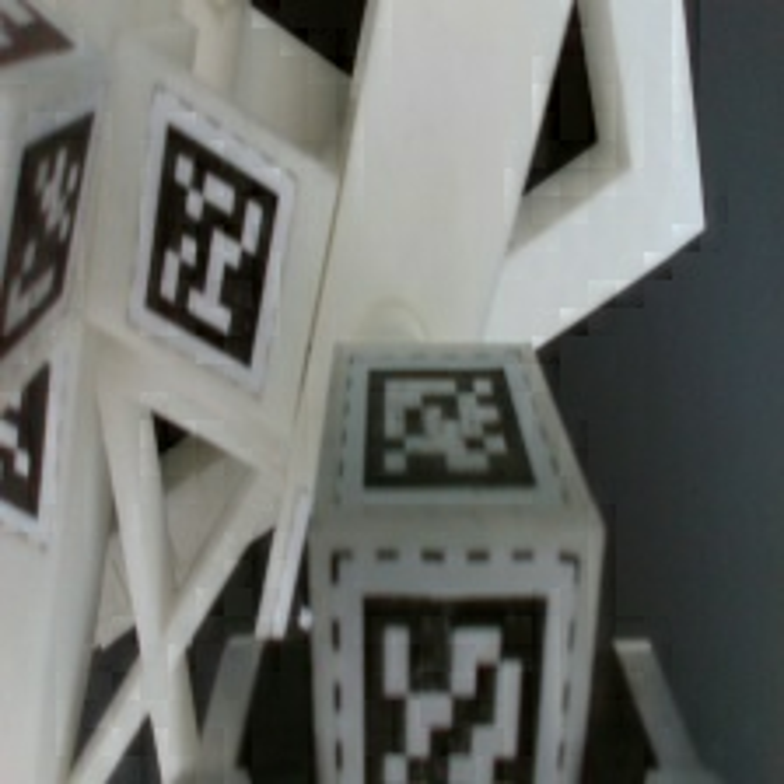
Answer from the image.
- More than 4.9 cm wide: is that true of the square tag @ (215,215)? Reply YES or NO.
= NO
